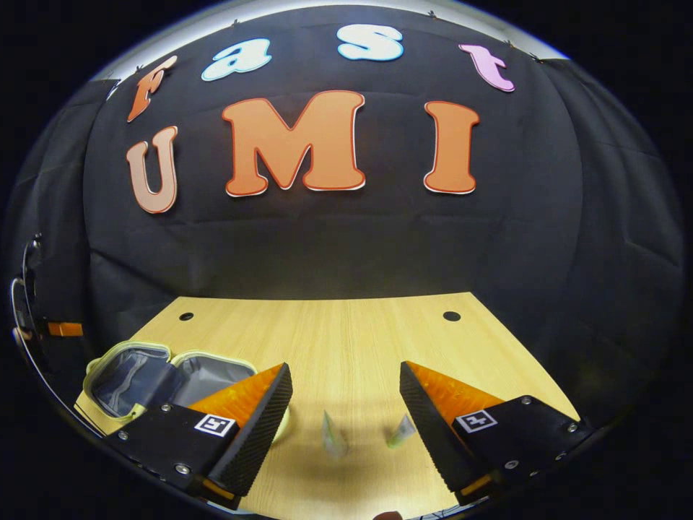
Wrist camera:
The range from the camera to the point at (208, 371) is 39.2 cm.
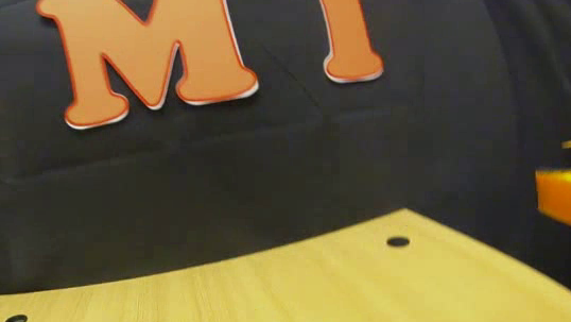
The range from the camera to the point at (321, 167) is 79.3 cm.
